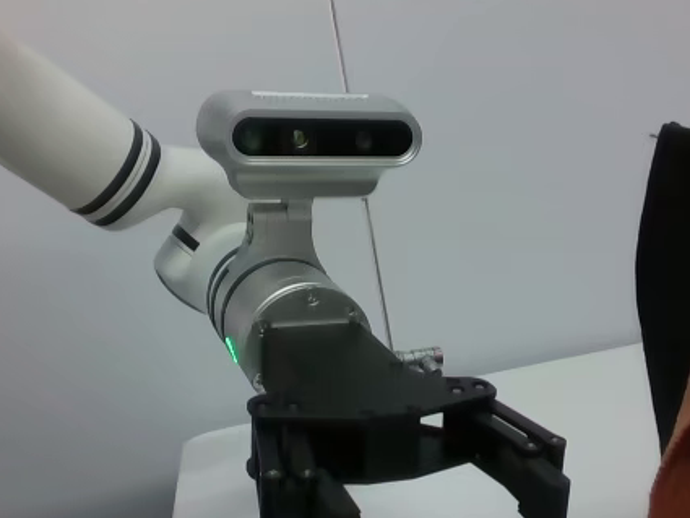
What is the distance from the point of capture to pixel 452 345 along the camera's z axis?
0.851 metres

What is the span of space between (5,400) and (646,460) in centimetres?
49.3

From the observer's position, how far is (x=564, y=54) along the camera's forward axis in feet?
2.761

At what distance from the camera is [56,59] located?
772 mm

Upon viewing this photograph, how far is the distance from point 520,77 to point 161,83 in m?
0.297

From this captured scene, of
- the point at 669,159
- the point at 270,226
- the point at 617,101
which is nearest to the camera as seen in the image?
the point at 669,159

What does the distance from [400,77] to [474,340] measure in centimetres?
23.4

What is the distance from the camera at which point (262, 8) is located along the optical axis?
0.794 meters

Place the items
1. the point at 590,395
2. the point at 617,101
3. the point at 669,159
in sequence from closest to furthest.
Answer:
the point at 669,159 → the point at 590,395 → the point at 617,101

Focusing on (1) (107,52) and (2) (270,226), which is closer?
(2) (270,226)

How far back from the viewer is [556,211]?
2.807 ft

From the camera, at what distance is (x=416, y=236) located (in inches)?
32.93

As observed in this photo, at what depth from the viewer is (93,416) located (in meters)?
0.799

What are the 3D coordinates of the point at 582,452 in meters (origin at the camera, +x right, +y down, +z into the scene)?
(0.151, 0.123, 0.618)

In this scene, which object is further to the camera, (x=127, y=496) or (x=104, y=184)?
(x=127, y=496)

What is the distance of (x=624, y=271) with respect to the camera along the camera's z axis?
0.872 metres

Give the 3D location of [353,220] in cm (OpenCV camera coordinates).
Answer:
(0.7, -3.3, 82.5)

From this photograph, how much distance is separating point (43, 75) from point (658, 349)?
0.335m

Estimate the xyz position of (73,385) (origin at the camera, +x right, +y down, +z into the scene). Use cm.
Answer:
(-21.8, 10.2, 79.4)

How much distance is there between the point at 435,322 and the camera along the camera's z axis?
84.7 cm

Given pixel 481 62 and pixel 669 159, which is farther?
pixel 481 62

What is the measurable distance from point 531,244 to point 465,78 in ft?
0.503

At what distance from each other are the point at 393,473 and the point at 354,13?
523 millimetres
